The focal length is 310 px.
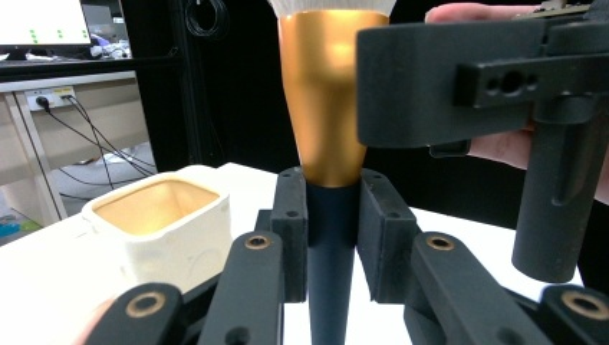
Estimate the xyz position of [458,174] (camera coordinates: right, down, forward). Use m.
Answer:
(0.438, 0.006, 0.882)

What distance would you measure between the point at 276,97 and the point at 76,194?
132.2 centimetres

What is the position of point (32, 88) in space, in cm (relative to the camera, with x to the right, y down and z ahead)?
(-105.3, -32.6, 119.6)

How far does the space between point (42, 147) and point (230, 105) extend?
0.795m

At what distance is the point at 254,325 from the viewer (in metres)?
0.042

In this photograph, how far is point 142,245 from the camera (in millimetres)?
190

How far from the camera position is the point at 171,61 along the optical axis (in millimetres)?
1194

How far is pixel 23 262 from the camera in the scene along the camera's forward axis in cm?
34.9

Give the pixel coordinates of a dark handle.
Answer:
[331, 286]

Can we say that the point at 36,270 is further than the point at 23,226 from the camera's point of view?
No

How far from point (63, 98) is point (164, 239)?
1.464 meters

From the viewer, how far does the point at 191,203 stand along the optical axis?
10.88 inches

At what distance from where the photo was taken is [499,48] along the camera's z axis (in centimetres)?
6.9

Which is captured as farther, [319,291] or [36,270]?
[36,270]

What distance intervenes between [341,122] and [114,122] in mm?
1698

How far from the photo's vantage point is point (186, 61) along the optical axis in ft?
3.945

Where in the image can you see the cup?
(161, 222)

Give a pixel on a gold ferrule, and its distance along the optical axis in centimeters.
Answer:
(323, 92), 7.4 centimeters

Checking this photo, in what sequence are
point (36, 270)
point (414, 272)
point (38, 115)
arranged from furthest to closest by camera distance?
point (38, 115) > point (36, 270) > point (414, 272)

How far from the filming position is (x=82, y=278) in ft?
1.025
